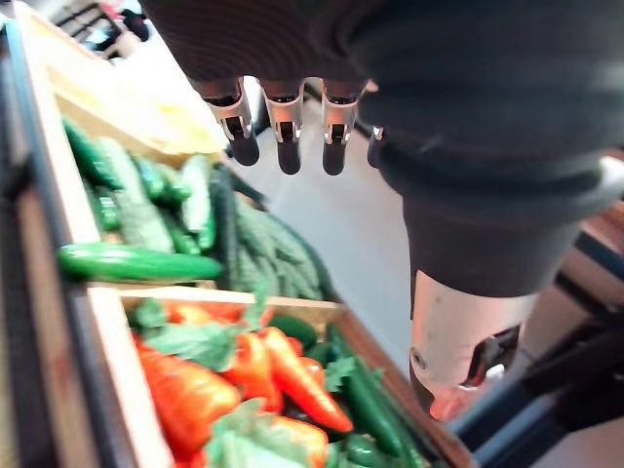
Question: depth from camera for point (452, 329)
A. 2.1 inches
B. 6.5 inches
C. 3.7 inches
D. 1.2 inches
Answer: C. 3.7 inches

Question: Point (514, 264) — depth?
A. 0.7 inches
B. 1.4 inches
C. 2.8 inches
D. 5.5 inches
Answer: C. 2.8 inches

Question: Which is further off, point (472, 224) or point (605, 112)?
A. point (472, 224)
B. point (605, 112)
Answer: A. point (472, 224)

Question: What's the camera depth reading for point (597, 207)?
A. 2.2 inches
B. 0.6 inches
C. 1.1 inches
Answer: A. 2.2 inches

